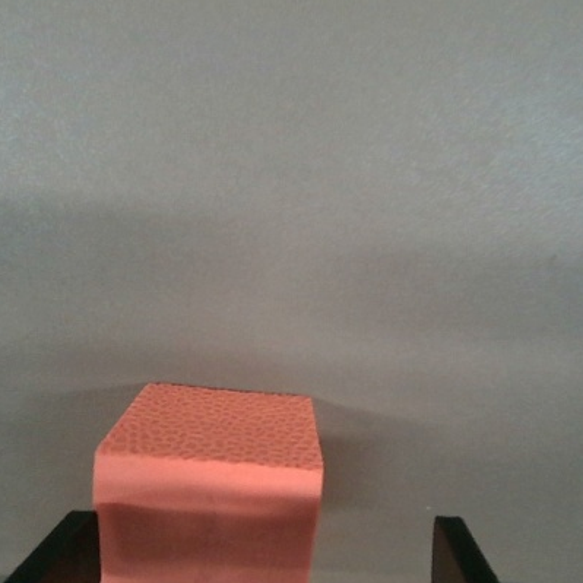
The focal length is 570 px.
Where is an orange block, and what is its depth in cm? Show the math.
Position in the image: (208, 474)
Edges: (100, 517), (314, 530)
Size in pixels = √((314 − 100)² + (530 − 517)²) = 214 px
Actual size ≈ 5.7 cm
Depth = focal length × actual size ÷ size in pixels = 570 × 5.7 ÷ 214 = 15.2 cm
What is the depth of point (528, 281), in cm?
19.5
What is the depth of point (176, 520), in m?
0.150
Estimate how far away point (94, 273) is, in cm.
19.0
